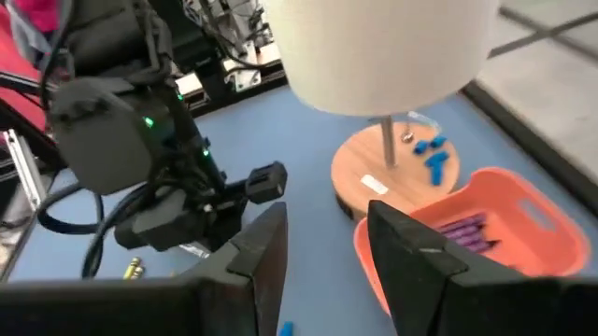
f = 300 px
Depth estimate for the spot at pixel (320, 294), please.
12.0 inches
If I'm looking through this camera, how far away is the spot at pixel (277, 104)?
21.6 inches
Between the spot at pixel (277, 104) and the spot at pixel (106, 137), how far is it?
14.7 inches
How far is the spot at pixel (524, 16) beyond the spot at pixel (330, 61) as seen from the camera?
67.5 inches
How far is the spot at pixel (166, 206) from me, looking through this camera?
9.8 inches
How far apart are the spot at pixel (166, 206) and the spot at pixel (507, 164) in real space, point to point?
14.0 inches
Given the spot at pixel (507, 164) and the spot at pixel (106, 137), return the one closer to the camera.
the spot at pixel (106, 137)
